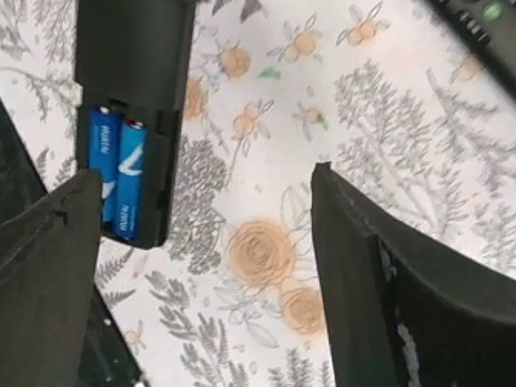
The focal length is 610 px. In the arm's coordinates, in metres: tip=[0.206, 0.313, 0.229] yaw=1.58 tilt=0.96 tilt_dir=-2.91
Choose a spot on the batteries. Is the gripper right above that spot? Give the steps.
Batteries: pixel (115, 166)
Going straight down, the gripper lands at: (322, 157)
Offset right in the picture ~ -0.045 m
Offset up in the picture ~ 0.001 m
Picture right, in the arm's axes = (cos(yaw), sin(yaw)) = (cos(1.58), sin(1.58)) = (-0.009, 1.000)
Picture up, in the arm's axes = (-sin(yaw), cos(yaw)) = (-1.000, -0.009)
Move = offset right * picture right + offset up * picture up = -0.045 * (-0.009, 1.000) + 0.001 * (-1.000, -0.009) = (-0.001, -0.045) m
Target = tip + move = (0.206, 0.313) + (-0.001, -0.045) = (0.205, 0.268) m
Distance to move = sqrt((-0.001)**2 + (-0.045)**2) = 0.045 m
Lined up (within 0.02 m)? 0.045 >= 0.02, so no
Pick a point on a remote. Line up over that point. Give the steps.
Remote: pixel (135, 23)
Going straight down, the gripper lands at: (322, 157)
Offset right in the picture ~ -0.030 m
Offset up in the picture ~ 0.045 m
Picture right, in the arm's axes = (cos(yaw), sin(yaw)) = (cos(1.58), sin(1.58)) = (-0.009, 1.000)
Picture up, in the arm's axes = (-sin(yaw), cos(yaw)) = (-1.000, -0.009)
Move = offset right * picture right + offset up * picture up = -0.030 * (-0.009, 1.000) + 0.045 * (-1.000, -0.009) = (-0.045, -0.030) m
Target = tip + move = (0.206, 0.313) + (-0.045, -0.030) = (0.161, 0.283) m
Distance to move = sqrt((-0.045)**2 + (-0.030)**2) = 0.054 m
Lined up already (within 0.02 m)? 0.054 >= 0.02, so no
